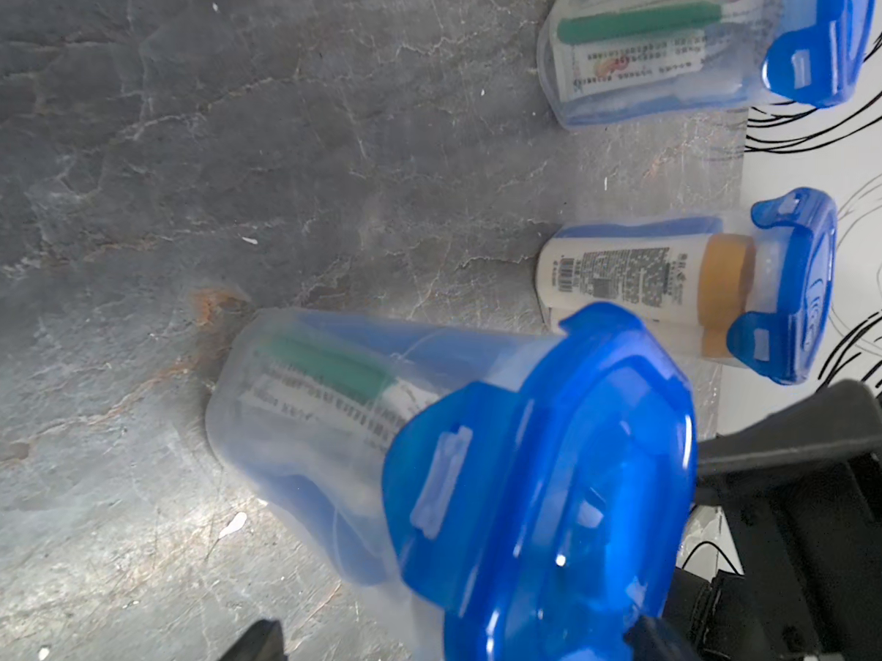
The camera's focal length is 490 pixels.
Are my finger tips less than 5.5 cm off from the lid? Reply YES or NO. YES
What planar nudge makes the fingers point straight at the cream bottle? Right by 9.8 cm, up by 0.2 cm
Which one, up or down in the camera frame, makes the tool point straight at the green tube? Up
how far is the green tube off the gripper centerline, left or right? Right by 9.2 cm
